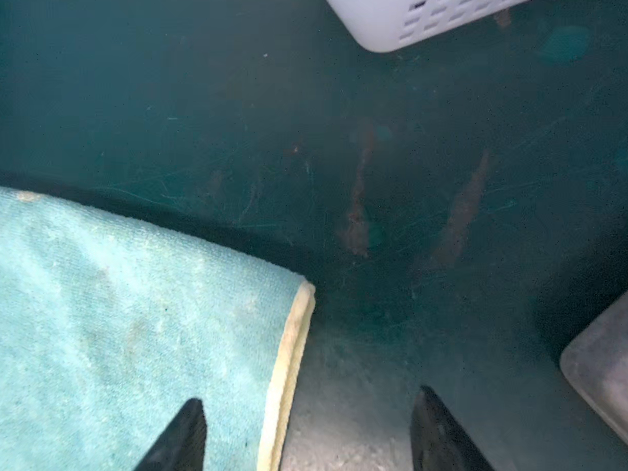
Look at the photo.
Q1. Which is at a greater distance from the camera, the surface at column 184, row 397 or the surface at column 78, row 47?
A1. The surface at column 78, row 47.

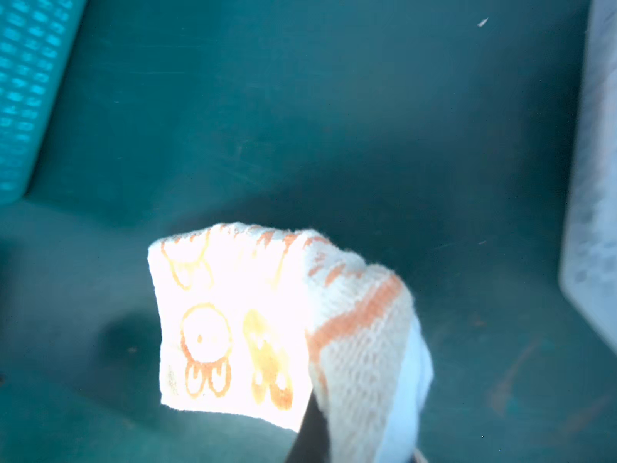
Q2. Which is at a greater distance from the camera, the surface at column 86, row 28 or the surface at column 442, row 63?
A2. The surface at column 86, row 28.

